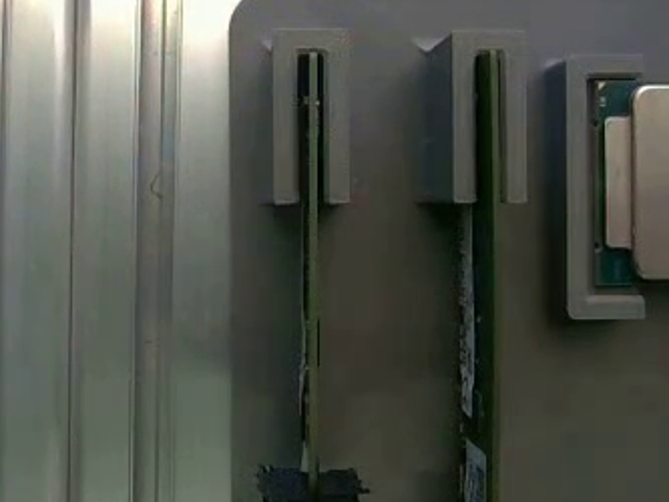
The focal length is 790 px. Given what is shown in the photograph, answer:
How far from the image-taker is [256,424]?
184 mm

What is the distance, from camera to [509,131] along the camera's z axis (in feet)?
0.527

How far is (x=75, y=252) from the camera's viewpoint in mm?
183

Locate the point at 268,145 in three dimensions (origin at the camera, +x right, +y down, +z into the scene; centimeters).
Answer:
(-1.5, -2.3, 17.3)

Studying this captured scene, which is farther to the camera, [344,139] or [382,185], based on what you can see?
[382,185]

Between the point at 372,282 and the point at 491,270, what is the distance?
0.031m

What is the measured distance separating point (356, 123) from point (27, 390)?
99 mm

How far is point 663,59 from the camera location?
0.189 m

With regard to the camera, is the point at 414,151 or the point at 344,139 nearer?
the point at 344,139

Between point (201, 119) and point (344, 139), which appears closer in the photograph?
point (344, 139)

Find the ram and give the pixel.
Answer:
[312,284]

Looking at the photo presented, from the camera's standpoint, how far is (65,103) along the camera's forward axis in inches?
7.12

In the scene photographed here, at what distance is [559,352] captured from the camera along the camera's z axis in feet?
0.619

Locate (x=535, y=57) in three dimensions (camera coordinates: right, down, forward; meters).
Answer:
(0.046, -0.045, 0.185)

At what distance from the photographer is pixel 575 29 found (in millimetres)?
187

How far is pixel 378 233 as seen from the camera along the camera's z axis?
182 mm

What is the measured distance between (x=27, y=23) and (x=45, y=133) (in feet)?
0.087

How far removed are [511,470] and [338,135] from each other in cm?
8.9
